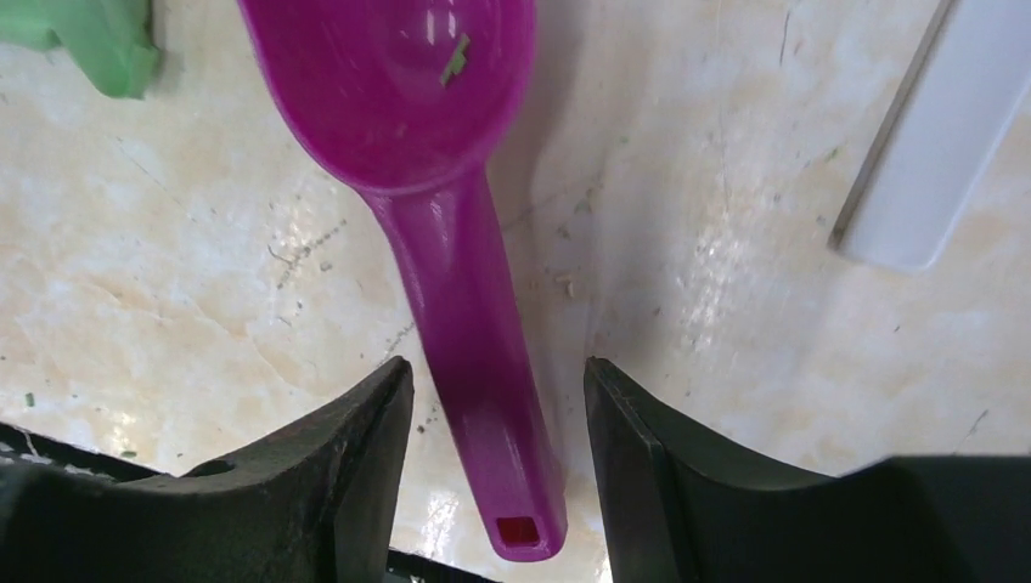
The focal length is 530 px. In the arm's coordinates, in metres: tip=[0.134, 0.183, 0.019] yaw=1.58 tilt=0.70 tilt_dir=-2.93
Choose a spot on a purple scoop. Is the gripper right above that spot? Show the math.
Purple scoop: pixel (399, 128)
Going straight down, the gripper lands at: (501, 367)
Offset right in the image ≈ -0.018 m
Offset up in the image ≈ 0.063 m
Image right, in the arm's axes = (cos(yaw), sin(yaw)) = (cos(1.58), sin(1.58)) = (-0.009, 1.000)
Image up, in the arm's axes = (-sin(yaw), cos(yaw)) = (-1.000, -0.009)
Move = offset right · image right + offset up · image up = -0.018 · (-0.009, 1.000) + 0.063 · (-1.000, -0.009) = (-0.063, -0.019) m
Target = tip + move = (0.134, 0.183) + (-0.063, -0.019) = (0.071, 0.164) m
Length of the move = √((-0.063)² + (-0.019)²) = 0.066 m
Lined up (within 0.02 m)? 0.066 ≥ 0.02, so no
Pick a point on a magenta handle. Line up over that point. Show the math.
Magenta handle: pixel (438, 224)
Going straight down, the gripper lands at: (501, 367)
Offset right in the image ≈ -0.009 m
Offset up in the image ≈ 0.042 m
Image right, in the arm's axes = (cos(yaw), sin(yaw)) = (cos(1.58), sin(1.58)) = (-0.009, 1.000)
Image up, in the arm's axes = (-sin(yaw), cos(yaw)) = (-1.000, -0.009)
Move = offset right · image right + offset up · image up = -0.009 · (-0.009, 1.000) + 0.042 · (-1.000, -0.009) = (-0.042, -0.009) m
Target = tip + move = (0.134, 0.183) + (-0.042, -0.009) = (0.092, 0.174) m
Length of the move = √((-0.042)² + (-0.009)²) = 0.043 m
Lined up already (within 0.02 m)? 0.043 ≥ 0.02, so no
